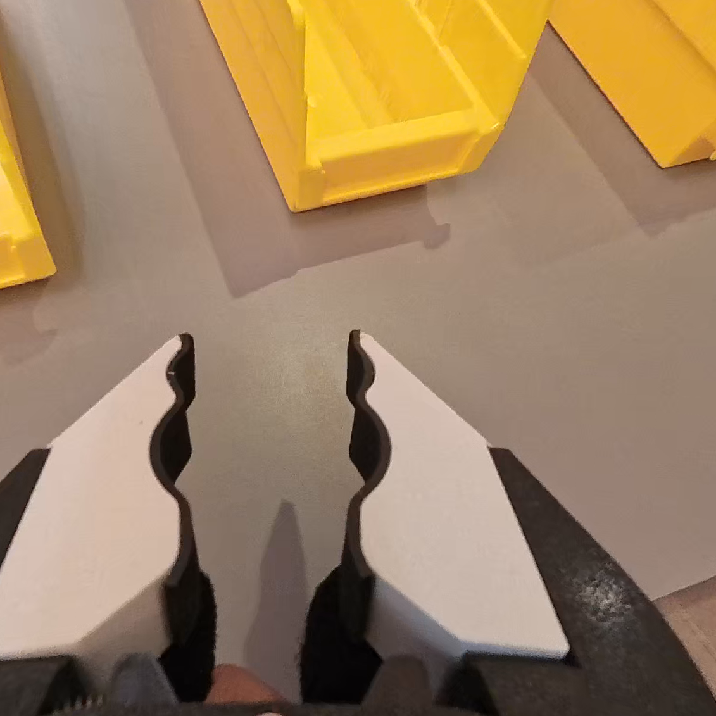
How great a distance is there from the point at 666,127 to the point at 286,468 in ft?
0.944

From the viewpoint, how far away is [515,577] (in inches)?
2.89

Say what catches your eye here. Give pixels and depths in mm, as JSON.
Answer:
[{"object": "grey counter", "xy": [525, 378], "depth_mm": 255}]

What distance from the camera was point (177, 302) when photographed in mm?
231

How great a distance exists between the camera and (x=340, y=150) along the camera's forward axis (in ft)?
0.728

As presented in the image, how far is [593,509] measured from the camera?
0.767ft

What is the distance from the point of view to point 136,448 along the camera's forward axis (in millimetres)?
87

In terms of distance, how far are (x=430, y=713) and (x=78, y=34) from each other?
37.1 centimetres

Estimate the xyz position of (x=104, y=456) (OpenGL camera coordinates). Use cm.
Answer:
(-4.6, -1.8, -8.4)

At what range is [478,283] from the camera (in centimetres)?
27.4

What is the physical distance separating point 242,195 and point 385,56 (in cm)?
11.6

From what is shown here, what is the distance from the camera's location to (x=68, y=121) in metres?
0.261

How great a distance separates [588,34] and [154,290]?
12.19 inches

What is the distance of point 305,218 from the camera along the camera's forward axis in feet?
0.880

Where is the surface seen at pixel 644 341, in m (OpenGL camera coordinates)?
(0.137, 0.006, -0.281)
